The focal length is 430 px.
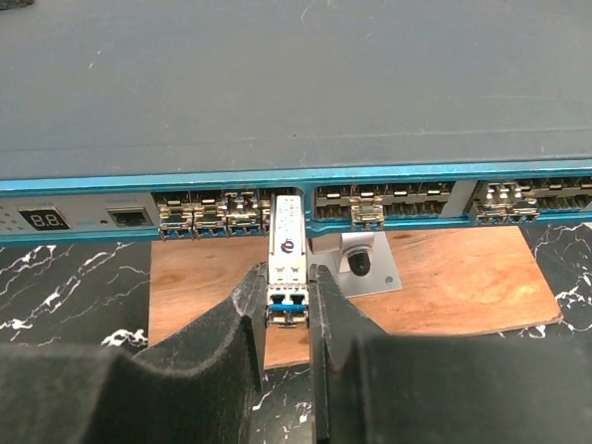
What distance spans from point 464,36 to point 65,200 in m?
0.202

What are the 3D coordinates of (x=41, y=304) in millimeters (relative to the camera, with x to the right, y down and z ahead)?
(-272, 88, 467)

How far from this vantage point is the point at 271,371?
431 mm

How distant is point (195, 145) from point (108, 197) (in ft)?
0.134

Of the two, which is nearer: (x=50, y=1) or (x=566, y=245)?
(x=50, y=1)

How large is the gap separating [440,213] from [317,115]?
0.070 m

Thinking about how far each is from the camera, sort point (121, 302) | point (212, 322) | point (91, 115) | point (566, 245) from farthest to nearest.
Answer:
1. point (566, 245)
2. point (121, 302)
3. point (91, 115)
4. point (212, 322)

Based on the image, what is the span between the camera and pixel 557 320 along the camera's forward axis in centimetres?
45.7

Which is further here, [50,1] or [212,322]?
[50,1]

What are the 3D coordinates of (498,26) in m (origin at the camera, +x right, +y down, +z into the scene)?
(0.106, -0.102, 0.220)

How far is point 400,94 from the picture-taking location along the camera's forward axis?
19.1 centimetres

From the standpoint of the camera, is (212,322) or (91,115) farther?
(91,115)

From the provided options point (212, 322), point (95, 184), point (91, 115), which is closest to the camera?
point (212, 322)

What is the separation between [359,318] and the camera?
9.4 centimetres

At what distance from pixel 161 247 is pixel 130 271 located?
0.141 ft

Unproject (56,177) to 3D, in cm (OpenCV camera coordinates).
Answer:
(-9.2, -1.7, 16.7)

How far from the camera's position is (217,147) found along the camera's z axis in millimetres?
174

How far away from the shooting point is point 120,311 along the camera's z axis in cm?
46.4

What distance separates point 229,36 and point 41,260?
40.2cm

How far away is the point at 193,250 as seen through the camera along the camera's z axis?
49.2 centimetres

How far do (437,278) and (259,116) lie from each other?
0.359 m

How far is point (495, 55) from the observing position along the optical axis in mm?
206

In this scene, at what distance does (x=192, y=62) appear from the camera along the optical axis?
20.6 cm
